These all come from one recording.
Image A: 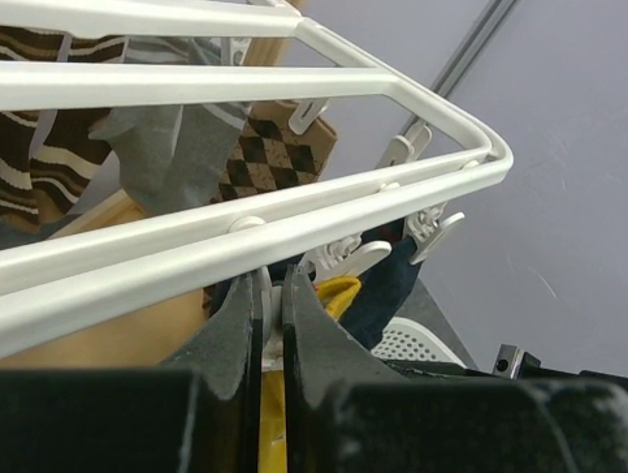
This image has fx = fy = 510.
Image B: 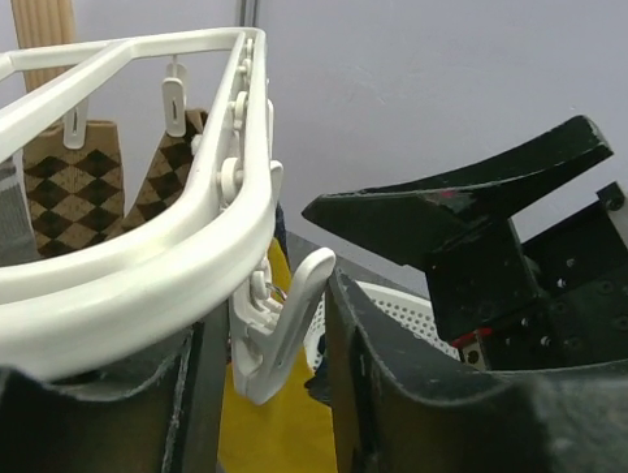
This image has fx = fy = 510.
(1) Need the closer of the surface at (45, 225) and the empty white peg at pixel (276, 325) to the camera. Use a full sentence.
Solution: In the depth comparison of the surface at (45, 225) and the empty white peg at pixel (276, 325), the closer one is the empty white peg at pixel (276, 325).
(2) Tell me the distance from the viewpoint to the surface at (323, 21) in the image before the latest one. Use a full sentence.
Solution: The surface at (323, 21) in the image before the latest one appears at a camera distance of 68.6 centimetres.
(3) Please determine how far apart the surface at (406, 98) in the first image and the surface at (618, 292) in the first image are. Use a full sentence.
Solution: The surface at (618, 292) in the first image lies at a distance from the surface at (406, 98) in the first image of about 58.7 centimetres.
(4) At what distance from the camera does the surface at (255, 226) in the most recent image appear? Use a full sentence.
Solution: The distance from the camera to the surface at (255, 226) in the most recent image is 11.2 centimetres.
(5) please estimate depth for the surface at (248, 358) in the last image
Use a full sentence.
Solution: The distance between the lens and the surface at (248, 358) in the last image is 15.7 centimetres.
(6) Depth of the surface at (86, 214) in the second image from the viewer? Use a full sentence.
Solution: From where the picture was taken, the surface at (86, 214) in the second image is about 35.1 centimetres away.
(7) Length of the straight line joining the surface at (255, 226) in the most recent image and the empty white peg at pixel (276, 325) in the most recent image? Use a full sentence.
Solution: The straight-line distance between the surface at (255, 226) in the most recent image and the empty white peg at pixel (276, 325) in the most recent image is 4.6 centimetres.
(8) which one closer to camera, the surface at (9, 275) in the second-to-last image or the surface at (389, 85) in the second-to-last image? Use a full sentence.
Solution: Comparing how far the surface at (9, 275) in the second-to-last image and the surface at (389, 85) in the second-to-last image are from the camera, the nearer is the surface at (9, 275) in the second-to-last image.
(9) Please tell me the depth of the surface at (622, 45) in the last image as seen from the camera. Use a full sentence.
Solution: The photo places the surface at (622, 45) in the last image at a depth of 63.7 centimetres.
